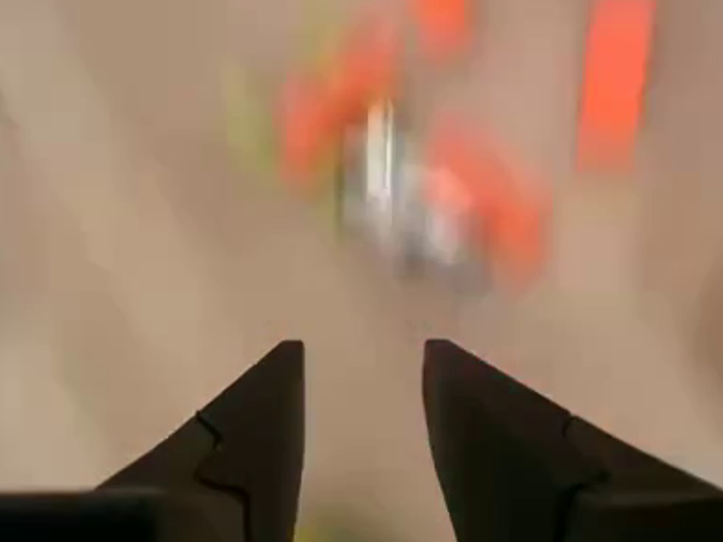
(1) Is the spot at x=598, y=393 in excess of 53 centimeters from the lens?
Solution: no
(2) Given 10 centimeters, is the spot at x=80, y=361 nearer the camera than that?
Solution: no
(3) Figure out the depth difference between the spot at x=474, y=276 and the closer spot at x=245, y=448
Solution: approx. 17.7 centimeters
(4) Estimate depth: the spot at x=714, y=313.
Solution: approx. 23.0 centimeters
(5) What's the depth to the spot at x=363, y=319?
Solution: approx. 25.0 centimeters
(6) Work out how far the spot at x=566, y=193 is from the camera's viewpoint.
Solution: approx. 23.7 centimeters
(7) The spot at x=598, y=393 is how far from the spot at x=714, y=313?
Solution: approx. 5.0 centimeters
